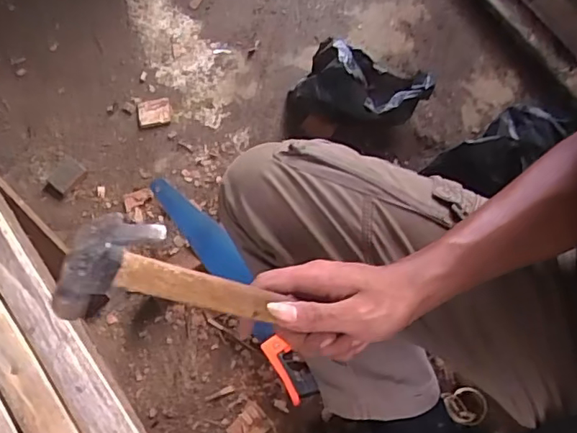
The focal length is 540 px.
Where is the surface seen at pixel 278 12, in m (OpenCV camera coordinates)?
(-0.022, -0.425, 1.122)

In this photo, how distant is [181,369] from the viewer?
0.81m

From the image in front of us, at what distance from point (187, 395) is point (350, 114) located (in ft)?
1.79

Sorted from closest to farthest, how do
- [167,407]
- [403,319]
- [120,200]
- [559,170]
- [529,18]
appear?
[403,319] → [559,170] → [167,407] → [120,200] → [529,18]

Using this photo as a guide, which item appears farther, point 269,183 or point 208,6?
point 208,6

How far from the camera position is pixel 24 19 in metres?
1.13

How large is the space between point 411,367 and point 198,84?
674 millimetres

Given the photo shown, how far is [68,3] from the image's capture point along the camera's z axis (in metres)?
1.14

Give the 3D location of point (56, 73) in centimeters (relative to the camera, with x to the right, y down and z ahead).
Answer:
(-45.6, -28.2, 105.9)

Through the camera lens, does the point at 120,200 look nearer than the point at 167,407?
No

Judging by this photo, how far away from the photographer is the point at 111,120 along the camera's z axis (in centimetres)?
101.2

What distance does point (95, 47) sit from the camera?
1.06 metres

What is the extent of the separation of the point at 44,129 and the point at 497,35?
2.920ft

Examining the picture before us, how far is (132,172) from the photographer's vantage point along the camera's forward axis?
3.155 feet

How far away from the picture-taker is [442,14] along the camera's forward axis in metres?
1.10

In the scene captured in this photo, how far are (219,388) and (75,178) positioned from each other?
446mm

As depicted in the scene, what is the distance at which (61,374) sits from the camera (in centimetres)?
37.9

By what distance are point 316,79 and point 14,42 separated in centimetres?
63.8

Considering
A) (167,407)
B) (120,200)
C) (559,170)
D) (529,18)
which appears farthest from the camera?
(529,18)

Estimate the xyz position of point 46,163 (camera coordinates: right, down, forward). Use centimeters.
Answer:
(-43.5, -9.5, 96.8)

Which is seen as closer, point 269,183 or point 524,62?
point 269,183

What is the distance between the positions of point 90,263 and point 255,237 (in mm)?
245

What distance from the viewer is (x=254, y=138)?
1002mm
